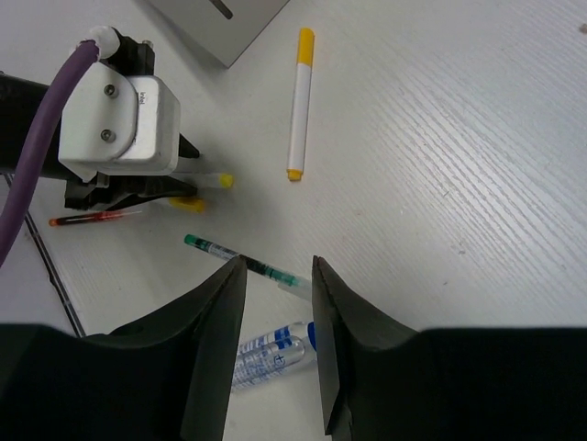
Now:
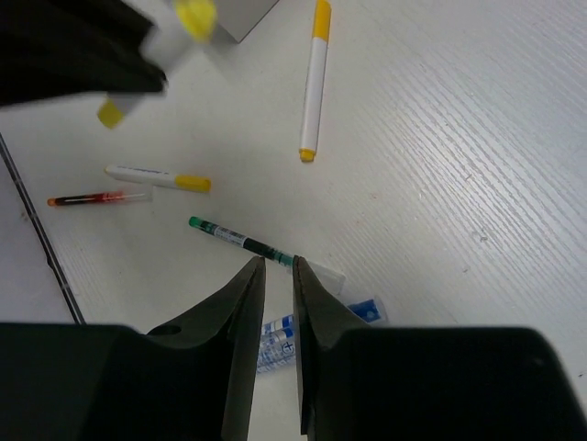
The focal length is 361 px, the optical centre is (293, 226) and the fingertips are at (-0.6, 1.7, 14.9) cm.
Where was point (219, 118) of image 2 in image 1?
[211, 140]
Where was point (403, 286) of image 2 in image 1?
[387, 298]
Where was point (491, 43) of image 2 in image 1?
[463, 67]
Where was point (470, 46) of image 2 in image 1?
[444, 70]
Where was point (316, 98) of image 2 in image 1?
[302, 121]
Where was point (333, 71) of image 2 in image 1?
[317, 94]
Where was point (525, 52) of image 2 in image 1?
[495, 76]
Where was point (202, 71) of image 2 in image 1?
[194, 95]
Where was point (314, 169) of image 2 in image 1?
[301, 188]
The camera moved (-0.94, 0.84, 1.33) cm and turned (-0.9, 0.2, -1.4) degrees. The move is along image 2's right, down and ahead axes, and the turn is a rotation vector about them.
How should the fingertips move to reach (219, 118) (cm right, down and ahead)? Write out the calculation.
In image 1: (211, 140)
Lens distortion: small
With the camera's turn undone = (211, 140) rotated by (0.9, -0.2, 1.4) degrees = (212, 132)
Shift in y = 132 - 118 = 14 px
Pixels from centre = 132 - 226 = -94 px
Depth = (focal length × move down - pixels from centre × move ahead) / shift = (361 × 0.84 - (-94) × 1.33) / 14 = (303.24 - (-125.02)) / 14 = 428.26 / 14 = 30.6 cm
Right of the camera = (x - centre x) × depth / focal length = (219 - 293) × 30.6 / 361 = -6.3 cm
Down from the camera = (y - centre y) × depth / focal length = (118 - 226) × 30.6 / 361 = -9.2 cm
From the fingertips = (right, down, depth) - fingertips = (-6.3, -9.2, 30.6) - (-0.6, 1.7, 14.9) = (-5.7, -10.9, 15.7) cm
Would closing now pinch that exact spot? no
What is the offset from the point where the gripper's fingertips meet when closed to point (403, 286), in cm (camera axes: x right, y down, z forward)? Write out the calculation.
In image 1: (387, 298)
Lens distortion: small
With the camera's turn undone = (387, 298) rotated by (0.9, -0.2, 1.4) degrees = (384, 294)
Shift in x = 384 - 403 = -19 px
Pixels from centre = 384 - 293 = 91 px
Depth = (focal length × move right - pixels from centre × move ahead) / shift = (361 × (-0.94) - 91 × 1.33) / (-19) = (-339.34 - 121.03) / (-19) = -460.37 / (-19) = 24.2 cm
Right of the camera = (x - centre x) × depth / focal length = (403 - 293) × 24.2 / 361 = 7.4 cm
Down from the camera = (y - centre y) × depth / focal length = (286 - 226) × 24.2 / 361 = 4.0 cm
From the fingertips = (right, down, depth) - fingertips = (7.4, 4.0, 24.2) - (-0.6, 1.7, 14.9) = (8.0, 2.3, 9.3) cm
Would closing now pinch that exact spot? no
